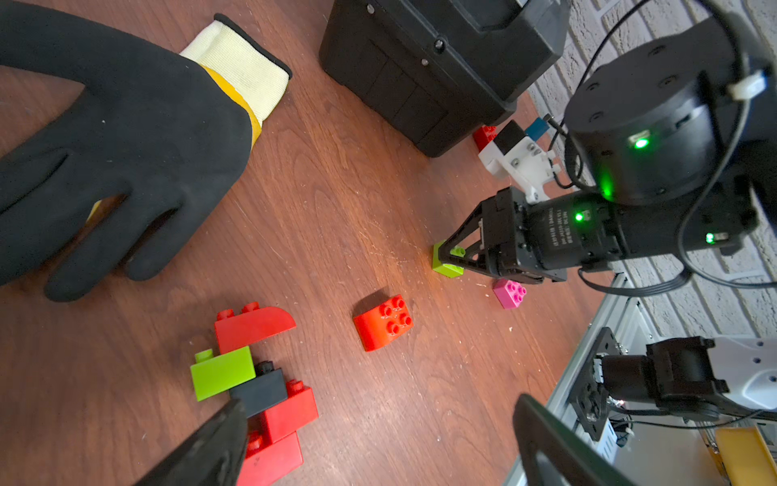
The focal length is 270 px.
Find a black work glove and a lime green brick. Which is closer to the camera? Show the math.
Black work glove: pixel (155, 135), depth ≈ 19.4 cm
Lime green brick: pixel (228, 370), depth ≈ 16.3 cm
Compare the depths: 16.3 < 19.4
Answer: lime green brick
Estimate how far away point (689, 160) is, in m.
0.147
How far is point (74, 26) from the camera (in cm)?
15.5
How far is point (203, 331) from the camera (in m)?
0.189
